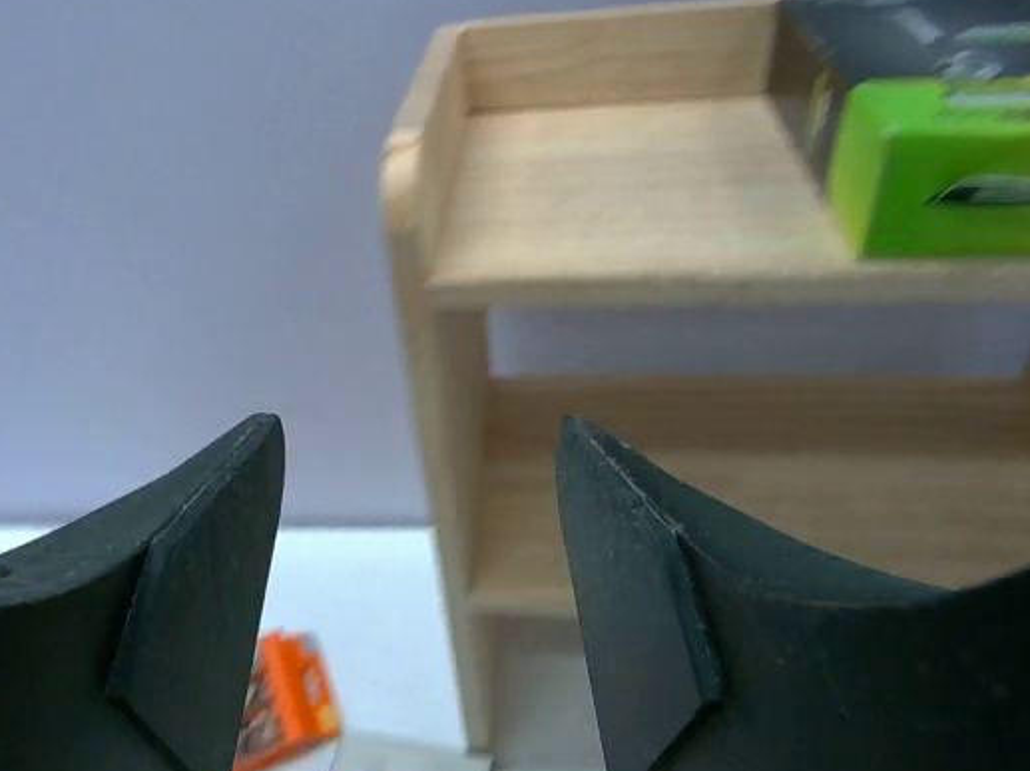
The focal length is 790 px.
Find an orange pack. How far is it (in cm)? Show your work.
Location: (289, 712)
Endpoints: (284, 760), (305, 636)
Span in the image = √((305 − 284)² + (760 − 636)²) = 126 px
True span ≈ 9.8 cm
Depth = focal length × true span / span in the image = 790 × 9.8 / 126 = 61.4 cm
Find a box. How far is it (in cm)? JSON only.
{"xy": [917, 98], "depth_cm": 29.5}
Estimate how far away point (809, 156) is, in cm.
35.8
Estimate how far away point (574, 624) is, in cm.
66.2
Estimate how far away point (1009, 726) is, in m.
0.038
